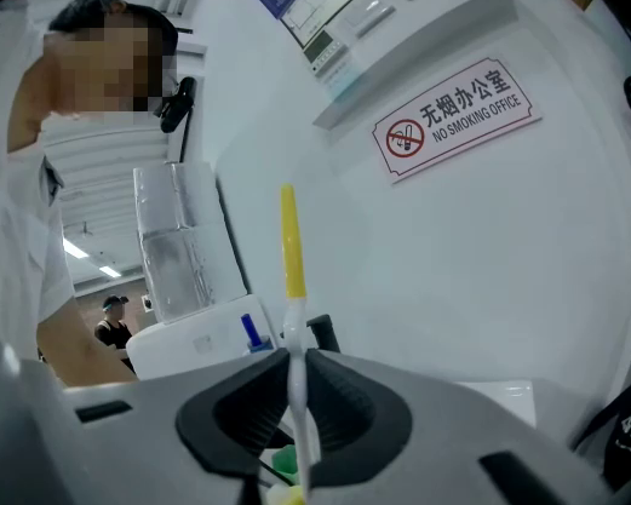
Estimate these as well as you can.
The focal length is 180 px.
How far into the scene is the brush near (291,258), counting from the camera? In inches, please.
About 4.7 in.
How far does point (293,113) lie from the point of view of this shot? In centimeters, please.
Looks like 40.6 cm.
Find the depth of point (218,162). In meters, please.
Somewhere near 0.766 m.
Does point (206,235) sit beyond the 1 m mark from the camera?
No
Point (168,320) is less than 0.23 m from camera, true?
No
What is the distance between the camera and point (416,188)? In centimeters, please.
It's roughly 27.1 cm from the lens.
